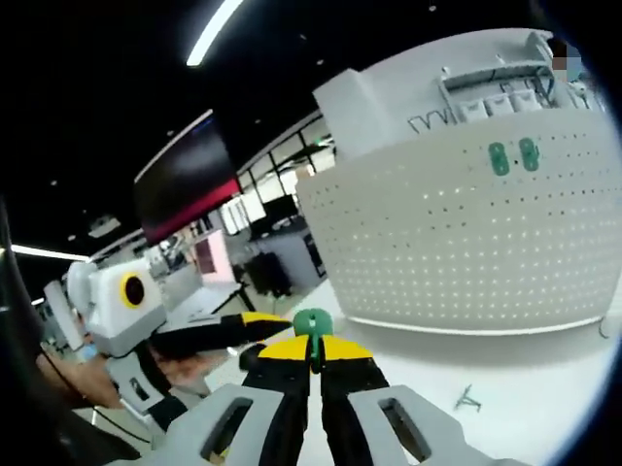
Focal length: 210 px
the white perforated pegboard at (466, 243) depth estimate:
25.2 centimeters.
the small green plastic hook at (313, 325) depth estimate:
12.0 centimeters.
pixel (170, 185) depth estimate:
64.7 centimeters.
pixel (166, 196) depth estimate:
66.4 centimeters.
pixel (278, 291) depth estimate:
271.7 centimeters.
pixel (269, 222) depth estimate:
301.2 centimeters.
